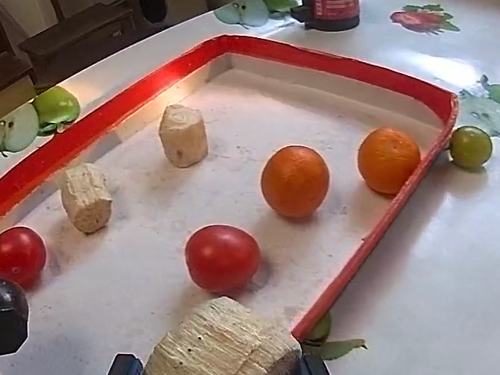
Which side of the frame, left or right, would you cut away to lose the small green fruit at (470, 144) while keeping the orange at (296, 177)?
Right
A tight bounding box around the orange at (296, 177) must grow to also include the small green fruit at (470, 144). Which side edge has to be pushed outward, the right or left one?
Right
